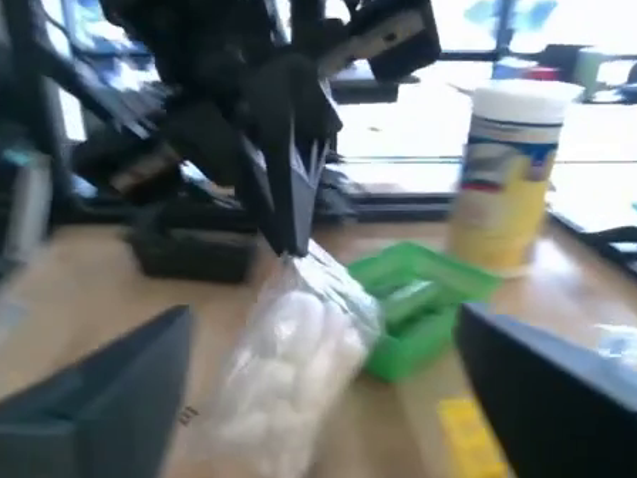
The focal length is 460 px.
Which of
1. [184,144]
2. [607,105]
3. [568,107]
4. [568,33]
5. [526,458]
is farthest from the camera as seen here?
[568,33]

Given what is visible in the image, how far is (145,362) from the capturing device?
76 mm

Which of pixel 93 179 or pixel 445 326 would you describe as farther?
pixel 445 326

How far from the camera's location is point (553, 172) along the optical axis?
0.50 m

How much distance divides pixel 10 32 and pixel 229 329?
0.44m

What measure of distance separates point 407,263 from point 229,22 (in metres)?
0.34

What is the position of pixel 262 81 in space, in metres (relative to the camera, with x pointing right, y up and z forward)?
(-0.023, 0.065, 0.191)

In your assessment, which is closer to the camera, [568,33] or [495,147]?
[495,147]

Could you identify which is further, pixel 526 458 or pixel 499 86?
pixel 499 86

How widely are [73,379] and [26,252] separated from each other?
584 millimetres

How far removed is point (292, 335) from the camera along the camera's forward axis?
170 mm

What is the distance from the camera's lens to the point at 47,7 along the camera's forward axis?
551mm

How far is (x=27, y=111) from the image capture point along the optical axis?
56.7 centimetres

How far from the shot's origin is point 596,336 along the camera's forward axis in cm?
45.9

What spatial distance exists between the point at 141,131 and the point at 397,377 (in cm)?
27.0

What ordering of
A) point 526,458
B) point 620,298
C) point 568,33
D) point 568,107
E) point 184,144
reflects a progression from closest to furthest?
point 526,458
point 184,144
point 568,107
point 620,298
point 568,33

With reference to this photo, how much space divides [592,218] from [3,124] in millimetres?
1501

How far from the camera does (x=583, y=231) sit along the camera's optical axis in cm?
64.4

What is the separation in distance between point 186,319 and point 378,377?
317 millimetres

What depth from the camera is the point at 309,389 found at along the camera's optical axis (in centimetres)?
17.0

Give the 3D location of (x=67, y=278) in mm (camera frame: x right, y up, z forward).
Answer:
(-287, -45, 510)

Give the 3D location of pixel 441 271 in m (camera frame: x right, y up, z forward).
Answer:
(0.122, -0.032, 0.471)

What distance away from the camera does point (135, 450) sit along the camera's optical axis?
0.07 metres
